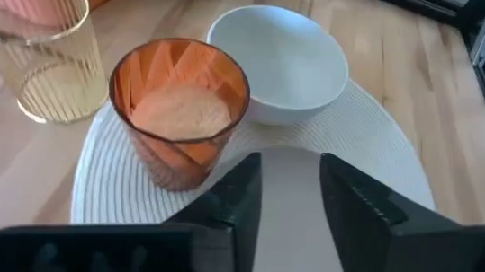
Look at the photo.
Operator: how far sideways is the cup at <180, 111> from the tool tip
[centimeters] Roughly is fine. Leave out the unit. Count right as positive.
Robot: -8
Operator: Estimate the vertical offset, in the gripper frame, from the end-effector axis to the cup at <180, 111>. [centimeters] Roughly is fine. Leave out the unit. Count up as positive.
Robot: -2
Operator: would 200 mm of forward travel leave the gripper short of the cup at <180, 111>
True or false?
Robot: false
